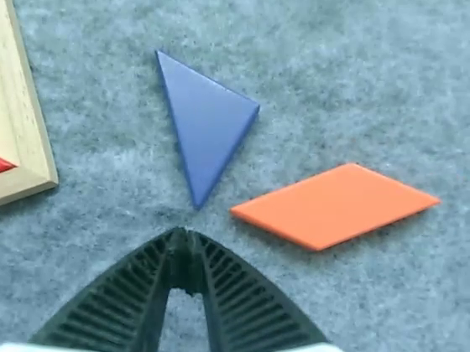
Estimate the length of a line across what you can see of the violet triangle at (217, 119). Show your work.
Actual size ≈ 3.4 cm
Opposite edges: (175, 130), (258, 110)
Size in the image = √((258 - 175)² + (130 - 110)²) = 85 px
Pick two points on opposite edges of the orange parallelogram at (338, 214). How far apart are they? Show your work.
Actual size ≈ 2.7 cm
Opposite edges: (322, 172), (348, 240)
Size in the image = √((348 - 322)² + (240 - 172)²) = 73 px
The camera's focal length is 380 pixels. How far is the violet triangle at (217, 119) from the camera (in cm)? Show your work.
Depth = focal length · actual size / size in the image = 380 · 3.4 / 85 = 15.2 cm
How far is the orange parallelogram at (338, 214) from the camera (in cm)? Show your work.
Depth = focal length · actual size / size in the image = 380 · 2.7 / 73 = 14.1 cm
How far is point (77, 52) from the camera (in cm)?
16.5
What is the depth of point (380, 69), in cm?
16.4
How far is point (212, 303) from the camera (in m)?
0.094
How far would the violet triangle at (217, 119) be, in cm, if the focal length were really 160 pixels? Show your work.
Depth = focal length · actual size / size in the image = 160 · 3.4 / 85 = 6.4 cm
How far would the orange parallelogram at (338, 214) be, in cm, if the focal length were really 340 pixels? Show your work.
Depth = focal length · actual size / size in the image = 340 · 2.7 / 73 = 12.6 cm
